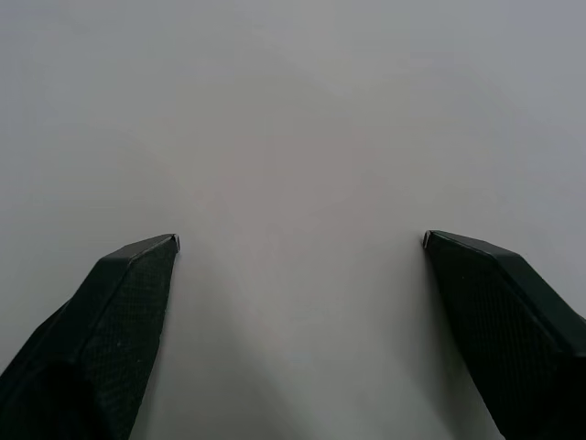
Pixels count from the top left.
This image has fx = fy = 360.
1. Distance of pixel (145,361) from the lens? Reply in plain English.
About 7.5 centimetres.
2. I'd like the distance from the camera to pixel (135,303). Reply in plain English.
7.2 centimetres or so.
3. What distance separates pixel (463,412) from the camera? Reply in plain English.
Roughly 8.0 centimetres from the viewpoint.
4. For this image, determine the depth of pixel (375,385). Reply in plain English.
Around 8.3 centimetres.
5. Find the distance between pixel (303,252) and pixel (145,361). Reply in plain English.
roughly 4.7 centimetres
